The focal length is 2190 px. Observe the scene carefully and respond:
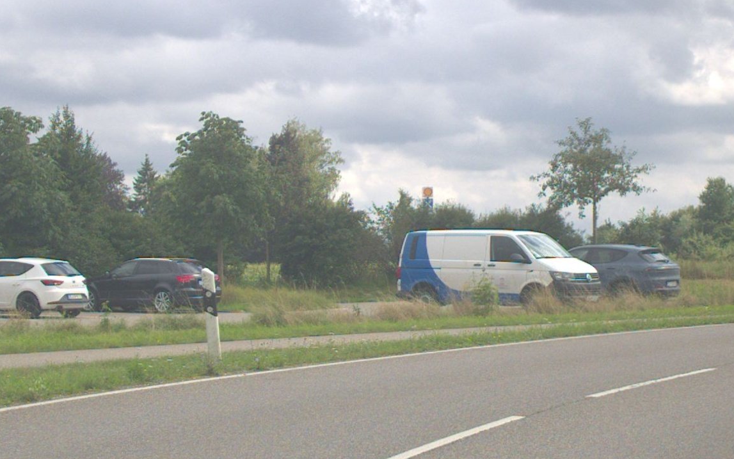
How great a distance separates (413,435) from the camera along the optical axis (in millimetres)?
15246

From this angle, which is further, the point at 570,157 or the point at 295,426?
the point at 570,157

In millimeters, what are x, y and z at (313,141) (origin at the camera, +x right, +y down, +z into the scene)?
(-1773, -2879, 72095)

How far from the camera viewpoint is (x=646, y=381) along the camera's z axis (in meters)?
20.2

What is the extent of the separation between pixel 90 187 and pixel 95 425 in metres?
55.7

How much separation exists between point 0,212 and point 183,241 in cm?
1276

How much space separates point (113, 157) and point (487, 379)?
52.0 m

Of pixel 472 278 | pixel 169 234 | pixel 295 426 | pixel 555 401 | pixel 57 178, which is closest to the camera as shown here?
pixel 295 426

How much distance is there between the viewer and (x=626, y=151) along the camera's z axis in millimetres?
73411

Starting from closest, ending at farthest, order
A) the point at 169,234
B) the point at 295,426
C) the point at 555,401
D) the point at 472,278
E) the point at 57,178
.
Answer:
the point at 295,426, the point at 555,401, the point at 472,278, the point at 57,178, the point at 169,234

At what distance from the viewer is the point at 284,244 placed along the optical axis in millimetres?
72293

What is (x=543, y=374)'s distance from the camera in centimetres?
2107

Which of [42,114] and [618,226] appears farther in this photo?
[618,226]

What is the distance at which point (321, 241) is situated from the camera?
71605 millimetres

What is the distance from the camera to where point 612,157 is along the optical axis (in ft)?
241

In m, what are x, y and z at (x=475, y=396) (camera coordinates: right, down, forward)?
(0.92, 1.40, 18.54)

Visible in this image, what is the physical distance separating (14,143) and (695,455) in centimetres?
4620

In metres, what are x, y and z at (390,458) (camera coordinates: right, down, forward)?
(0.15, 1.44, 13.93)

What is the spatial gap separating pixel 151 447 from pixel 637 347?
12.3 meters

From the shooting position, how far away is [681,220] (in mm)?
74258

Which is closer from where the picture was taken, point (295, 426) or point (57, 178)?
point (295, 426)

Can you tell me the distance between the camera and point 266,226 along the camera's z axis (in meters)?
60.1

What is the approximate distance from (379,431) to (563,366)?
7.03m
